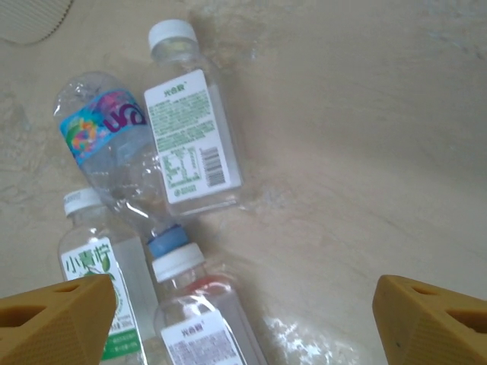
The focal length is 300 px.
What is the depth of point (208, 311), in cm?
21.4
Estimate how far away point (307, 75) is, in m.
0.245
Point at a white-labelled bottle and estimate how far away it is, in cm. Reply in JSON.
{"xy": [185, 102], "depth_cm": 22.9}
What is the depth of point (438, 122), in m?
0.216
